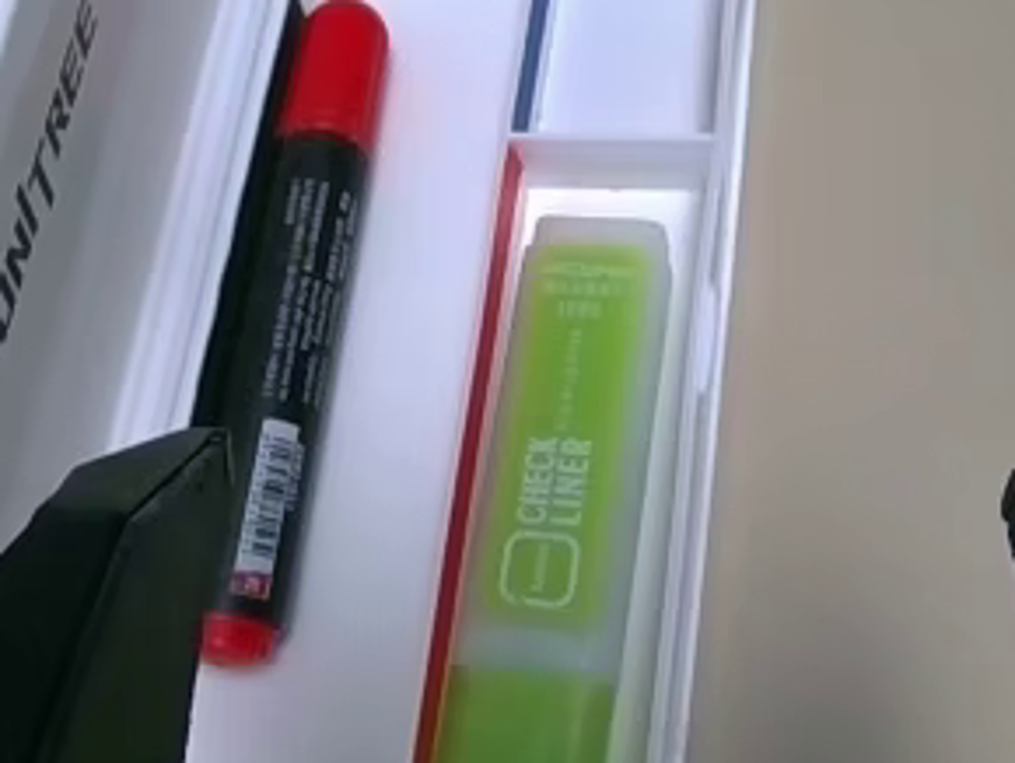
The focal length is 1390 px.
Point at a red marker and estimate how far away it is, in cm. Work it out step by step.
Position in the image: (327, 127)
Edge pixels: (240, 324), (337, 341)
Span in the image = √((337 - 240)² + (341 - 324)²) = 98 px
Physical span ≈ 1.6 cm
Depth = focal length × physical span / span in the image = 1390 × 1.6 / 98 = 22.7 cm
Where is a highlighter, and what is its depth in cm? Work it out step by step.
Position in the image: (519, 757)
Edge pixels: (470, 551), (633, 575)
Span in the image = √((633 - 470)² + (575 - 551)²) = 165 px
Physical span ≈ 2.5 cm
Depth = focal length × physical span / span in the image = 1390 × 2.5 / 165 = 21.1 cm
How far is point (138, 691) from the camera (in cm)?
10.0
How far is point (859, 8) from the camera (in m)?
0.250
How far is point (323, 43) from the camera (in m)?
0.254
